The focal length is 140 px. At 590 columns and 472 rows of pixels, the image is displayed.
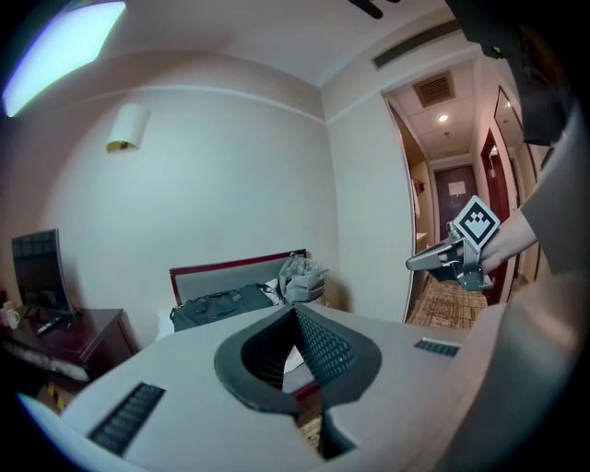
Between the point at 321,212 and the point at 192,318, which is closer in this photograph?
the point at 192,318

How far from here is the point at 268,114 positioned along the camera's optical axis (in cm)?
90.8

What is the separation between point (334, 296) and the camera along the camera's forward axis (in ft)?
4.263

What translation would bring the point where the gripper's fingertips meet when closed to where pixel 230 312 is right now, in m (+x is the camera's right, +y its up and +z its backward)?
(-0.281, -0.305, -0.457)

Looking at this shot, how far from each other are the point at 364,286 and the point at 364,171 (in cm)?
97.7

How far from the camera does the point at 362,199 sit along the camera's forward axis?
1063 millimetres

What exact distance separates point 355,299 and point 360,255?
43.6 centimetres

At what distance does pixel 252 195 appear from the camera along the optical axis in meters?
0.860

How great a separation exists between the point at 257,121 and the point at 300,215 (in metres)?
0.798

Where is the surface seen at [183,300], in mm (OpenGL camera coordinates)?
(-583, -357, -617)

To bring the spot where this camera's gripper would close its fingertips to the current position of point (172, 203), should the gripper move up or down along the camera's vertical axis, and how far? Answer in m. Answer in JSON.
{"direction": "up", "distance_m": 0.228}

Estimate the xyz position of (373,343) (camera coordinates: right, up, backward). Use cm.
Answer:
(4.1, -5.3, -5.2)

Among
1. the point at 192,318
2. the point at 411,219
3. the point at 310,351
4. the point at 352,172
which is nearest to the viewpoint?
the point at 310,351

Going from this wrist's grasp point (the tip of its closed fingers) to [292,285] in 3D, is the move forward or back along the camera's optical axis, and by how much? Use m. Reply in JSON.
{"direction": "forward", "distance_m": 0.609}

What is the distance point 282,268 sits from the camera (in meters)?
0.846

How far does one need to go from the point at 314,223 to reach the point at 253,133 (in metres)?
0.834

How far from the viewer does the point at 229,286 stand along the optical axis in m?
0.737

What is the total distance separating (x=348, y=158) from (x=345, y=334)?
4.550 feet

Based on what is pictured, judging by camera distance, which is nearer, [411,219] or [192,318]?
[192,318]

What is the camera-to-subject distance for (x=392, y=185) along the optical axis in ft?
2.779

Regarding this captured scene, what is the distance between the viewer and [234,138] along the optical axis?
2.585ft

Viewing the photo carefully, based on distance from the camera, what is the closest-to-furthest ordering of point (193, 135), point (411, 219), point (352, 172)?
point (193, 135) → point (411, 219) → point (352, 172)

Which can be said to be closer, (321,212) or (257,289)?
(257,289)

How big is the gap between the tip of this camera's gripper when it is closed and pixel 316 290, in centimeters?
65.5

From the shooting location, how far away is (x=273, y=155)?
934mm

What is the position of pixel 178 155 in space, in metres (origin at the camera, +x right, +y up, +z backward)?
(-0.653, 0.468, -0.619)

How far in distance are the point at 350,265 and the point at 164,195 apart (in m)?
1.484
